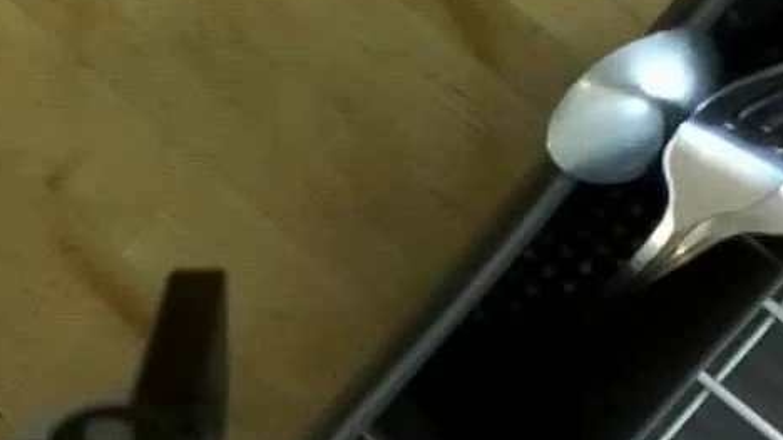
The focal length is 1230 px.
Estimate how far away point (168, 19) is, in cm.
45.7
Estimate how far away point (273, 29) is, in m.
0.453
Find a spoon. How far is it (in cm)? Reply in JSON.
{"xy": [648, 82], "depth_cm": 27.6}
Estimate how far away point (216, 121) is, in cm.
45.6
